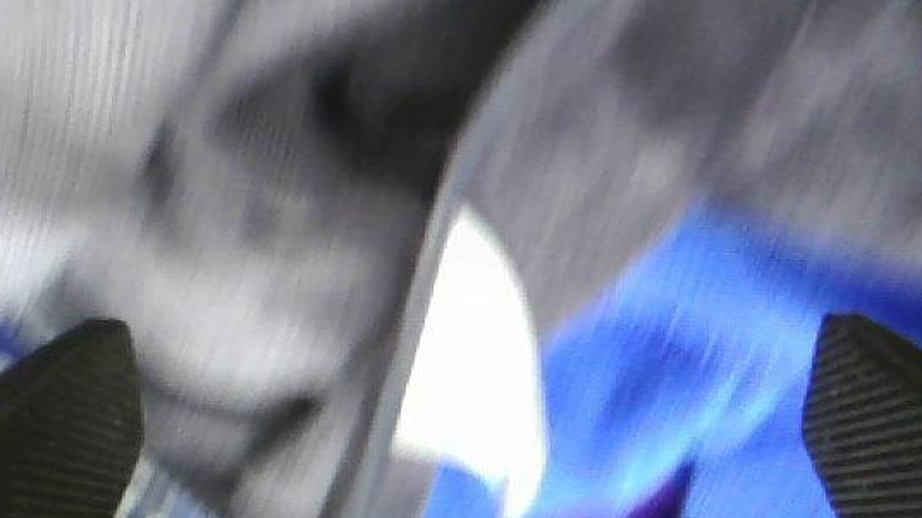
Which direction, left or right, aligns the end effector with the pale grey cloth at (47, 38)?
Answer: Left.
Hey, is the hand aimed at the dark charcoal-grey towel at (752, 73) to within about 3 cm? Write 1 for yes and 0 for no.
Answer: 0
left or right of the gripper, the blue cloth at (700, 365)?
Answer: Right.
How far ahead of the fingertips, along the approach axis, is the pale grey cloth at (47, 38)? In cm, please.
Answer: Approx. 1.9 cm.
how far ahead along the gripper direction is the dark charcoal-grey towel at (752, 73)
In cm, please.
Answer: Approx. 4.0 cm.
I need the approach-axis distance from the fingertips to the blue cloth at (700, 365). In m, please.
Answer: Approx. 0.035 m.
